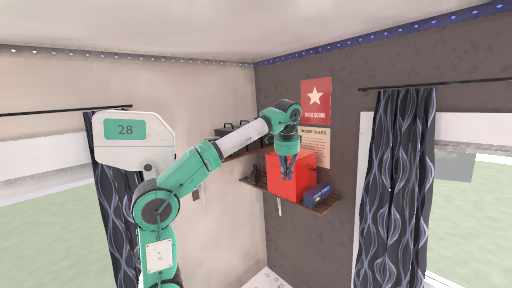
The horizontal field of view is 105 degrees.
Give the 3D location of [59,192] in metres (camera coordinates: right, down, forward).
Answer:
(-12.994, 3.207, 13.110)

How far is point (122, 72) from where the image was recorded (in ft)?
3.301

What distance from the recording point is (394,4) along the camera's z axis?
2.113 feet

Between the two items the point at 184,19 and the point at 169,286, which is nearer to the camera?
the point at 169,286

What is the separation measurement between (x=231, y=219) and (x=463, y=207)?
11660 mm

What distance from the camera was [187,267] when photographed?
4.600 feet

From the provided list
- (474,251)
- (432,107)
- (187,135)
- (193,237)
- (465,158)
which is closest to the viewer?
(432,107)

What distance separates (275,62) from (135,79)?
0.884 metres

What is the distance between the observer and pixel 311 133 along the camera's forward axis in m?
1.308

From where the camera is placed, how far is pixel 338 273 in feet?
4.550

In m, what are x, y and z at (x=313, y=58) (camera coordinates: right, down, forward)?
(0.345, -0.514, 1.191)

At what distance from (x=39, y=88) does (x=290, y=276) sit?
6.894ft

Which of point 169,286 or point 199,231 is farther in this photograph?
point 199,231

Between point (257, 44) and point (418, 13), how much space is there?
0.663 m

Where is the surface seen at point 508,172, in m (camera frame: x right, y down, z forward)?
(14.526, 1.640, 11.405)

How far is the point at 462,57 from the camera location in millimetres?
751

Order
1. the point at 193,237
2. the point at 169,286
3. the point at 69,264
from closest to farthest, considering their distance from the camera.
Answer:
the point at 169,286, the point at 193,237, the point at 69,264

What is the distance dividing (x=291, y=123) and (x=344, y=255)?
3.689 feet

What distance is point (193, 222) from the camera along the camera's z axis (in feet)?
4.555

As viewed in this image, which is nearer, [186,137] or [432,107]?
[432,107]

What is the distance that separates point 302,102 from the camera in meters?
1.309

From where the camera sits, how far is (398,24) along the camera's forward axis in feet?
2.813

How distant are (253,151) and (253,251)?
1.058m
